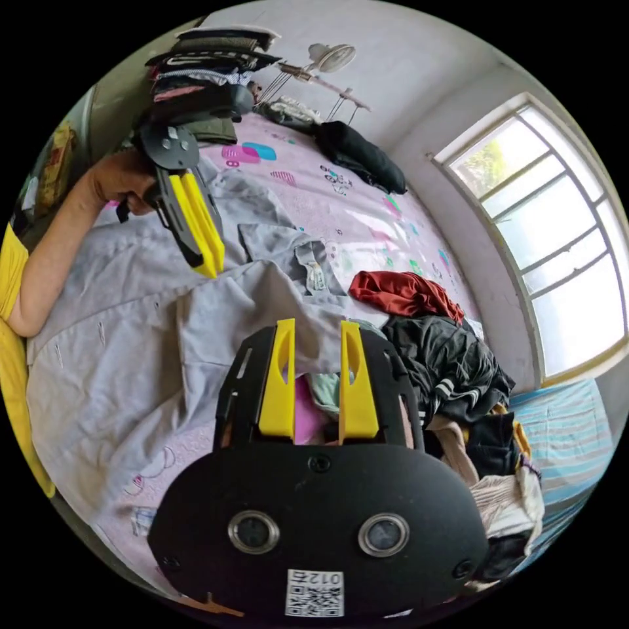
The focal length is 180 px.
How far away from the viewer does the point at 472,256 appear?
1158mm

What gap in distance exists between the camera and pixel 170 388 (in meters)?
0.176

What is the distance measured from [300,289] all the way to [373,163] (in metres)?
0.864

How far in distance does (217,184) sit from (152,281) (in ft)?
0.673

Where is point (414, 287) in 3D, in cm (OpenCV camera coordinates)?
(26.3, -9.0, 45.2)

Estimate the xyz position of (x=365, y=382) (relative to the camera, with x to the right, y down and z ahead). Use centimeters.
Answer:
(2.1, 2.7, 7.5)

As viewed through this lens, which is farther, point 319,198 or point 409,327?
point 319,198

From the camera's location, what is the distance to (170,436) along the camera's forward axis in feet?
0.530

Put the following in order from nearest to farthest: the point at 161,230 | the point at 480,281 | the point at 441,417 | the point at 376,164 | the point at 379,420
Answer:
the point at 379,420
the point at 161,230
the point at 441,417
the point at 376,164
the point at 480,281

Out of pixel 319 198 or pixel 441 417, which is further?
pixel 319 198

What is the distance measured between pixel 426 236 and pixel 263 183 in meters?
1.015

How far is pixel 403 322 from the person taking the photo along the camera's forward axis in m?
0.407

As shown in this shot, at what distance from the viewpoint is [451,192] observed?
3.743 feet

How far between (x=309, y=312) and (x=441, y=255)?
1.197m

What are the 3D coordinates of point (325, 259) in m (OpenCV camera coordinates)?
(0.018, -0.125, 0.362)

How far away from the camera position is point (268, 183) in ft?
1.270

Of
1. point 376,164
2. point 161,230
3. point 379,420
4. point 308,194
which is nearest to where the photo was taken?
point 379,420

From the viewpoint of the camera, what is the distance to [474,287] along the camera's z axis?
1197 millimetres

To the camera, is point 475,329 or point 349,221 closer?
point 349,221

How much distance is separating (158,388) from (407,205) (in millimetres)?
1456

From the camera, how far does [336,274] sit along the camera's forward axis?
15.64 inches

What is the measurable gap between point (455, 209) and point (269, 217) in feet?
5.714

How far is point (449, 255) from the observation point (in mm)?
1168
